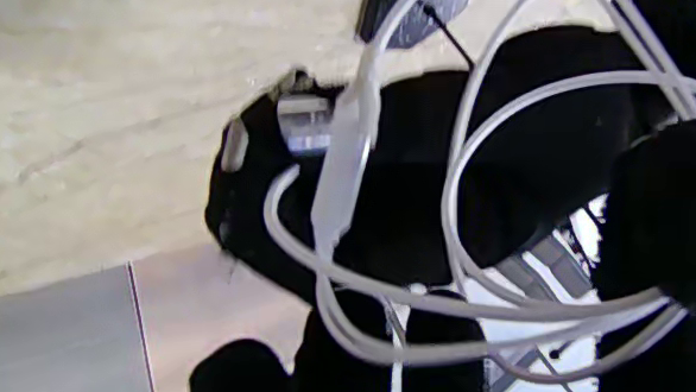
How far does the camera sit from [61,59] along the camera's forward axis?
340mm

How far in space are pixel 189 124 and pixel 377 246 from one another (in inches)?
11.43

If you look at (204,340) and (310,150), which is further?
(204,340)

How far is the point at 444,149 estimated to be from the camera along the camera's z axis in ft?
0.576

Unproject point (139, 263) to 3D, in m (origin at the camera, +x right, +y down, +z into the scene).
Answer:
(-0.171, 0.057, 0.588)

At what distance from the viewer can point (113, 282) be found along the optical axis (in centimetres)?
59.2

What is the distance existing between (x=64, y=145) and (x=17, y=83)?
66mm

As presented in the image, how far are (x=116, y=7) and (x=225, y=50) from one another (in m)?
0.080

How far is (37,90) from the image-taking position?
349 mm

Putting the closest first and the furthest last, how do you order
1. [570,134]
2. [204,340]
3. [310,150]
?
[310,150] < [570,134] < [204,340]

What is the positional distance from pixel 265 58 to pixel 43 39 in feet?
0.446

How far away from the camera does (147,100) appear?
0.400 meters

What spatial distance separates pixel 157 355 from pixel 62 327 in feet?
0.259

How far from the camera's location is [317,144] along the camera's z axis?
162 mm

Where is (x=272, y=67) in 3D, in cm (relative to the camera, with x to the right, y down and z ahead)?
(-4.6, -8.3, 44.1)

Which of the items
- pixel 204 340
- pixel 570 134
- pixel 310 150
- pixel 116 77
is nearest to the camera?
pixel 310 150

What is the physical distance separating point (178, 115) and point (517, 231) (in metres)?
0.289

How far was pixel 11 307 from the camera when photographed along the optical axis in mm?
528

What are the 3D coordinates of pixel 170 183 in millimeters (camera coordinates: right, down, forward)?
(-125, -9, 503)

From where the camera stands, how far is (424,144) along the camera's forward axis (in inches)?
6.83

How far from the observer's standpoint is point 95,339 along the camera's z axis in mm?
577

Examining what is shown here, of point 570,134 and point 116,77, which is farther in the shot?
point 116,77
